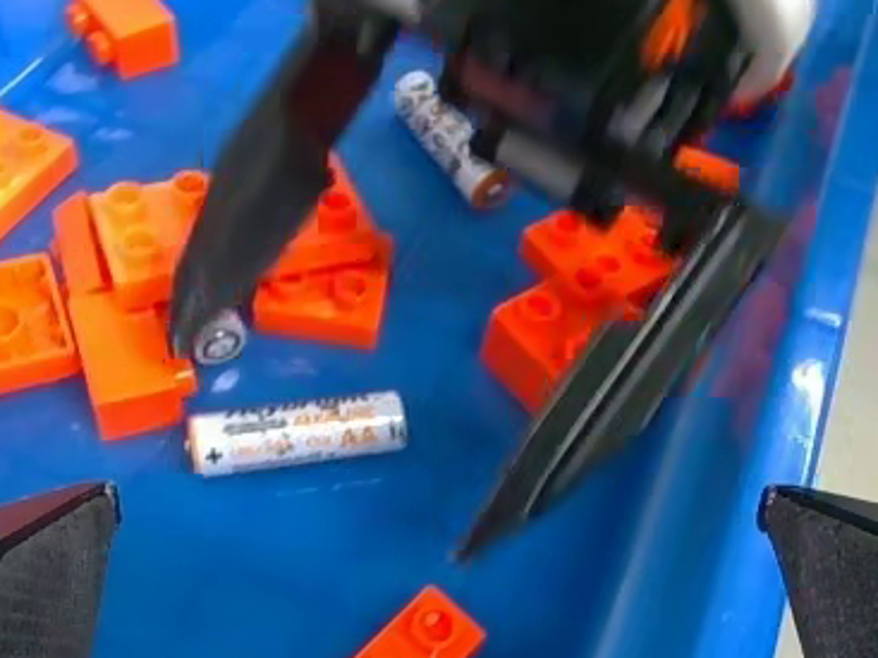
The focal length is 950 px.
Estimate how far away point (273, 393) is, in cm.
21.7
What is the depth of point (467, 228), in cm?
24.8
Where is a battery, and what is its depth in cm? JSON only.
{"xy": [238, 441], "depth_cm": 19.6}
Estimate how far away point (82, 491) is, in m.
0.095
